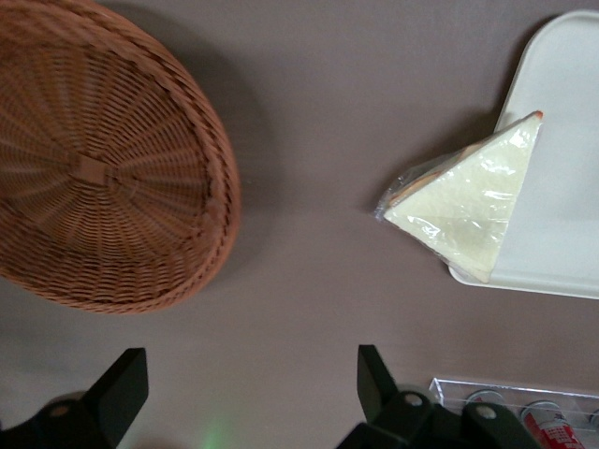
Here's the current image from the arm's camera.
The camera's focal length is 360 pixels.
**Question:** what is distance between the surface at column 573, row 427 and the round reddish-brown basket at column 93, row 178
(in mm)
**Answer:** Best guess: 664 millimeters.

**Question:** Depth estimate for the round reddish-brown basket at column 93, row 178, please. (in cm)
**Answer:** Roughly 35.3 centimeters.

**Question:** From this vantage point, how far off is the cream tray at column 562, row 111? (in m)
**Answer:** Looks like 0.325 meters.

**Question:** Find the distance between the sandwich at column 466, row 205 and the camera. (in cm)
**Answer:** 32.0 centimeters.

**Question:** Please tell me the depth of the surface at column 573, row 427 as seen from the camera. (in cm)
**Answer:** Approximately 48.6 centimeters.

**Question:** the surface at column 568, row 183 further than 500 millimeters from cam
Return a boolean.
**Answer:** false

